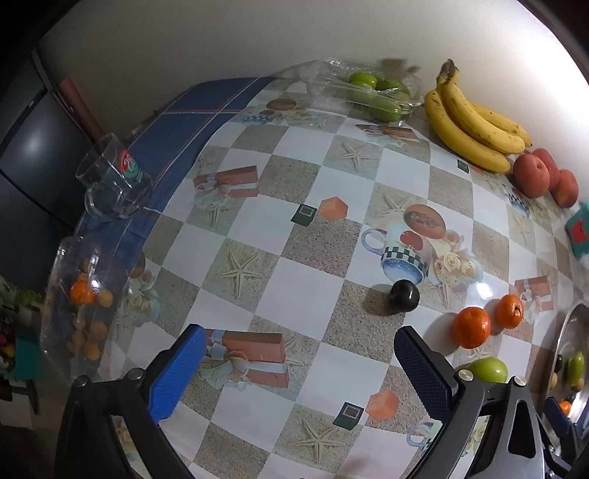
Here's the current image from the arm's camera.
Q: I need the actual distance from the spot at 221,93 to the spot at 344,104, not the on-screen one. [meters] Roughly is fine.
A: 0.27 m
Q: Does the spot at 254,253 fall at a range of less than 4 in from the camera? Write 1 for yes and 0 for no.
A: 0
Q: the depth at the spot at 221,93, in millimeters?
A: 374 mm
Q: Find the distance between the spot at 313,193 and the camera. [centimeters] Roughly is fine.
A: 24 cm
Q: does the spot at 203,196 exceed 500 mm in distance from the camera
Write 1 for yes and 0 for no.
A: 0
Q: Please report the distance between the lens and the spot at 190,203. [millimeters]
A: 263 mm
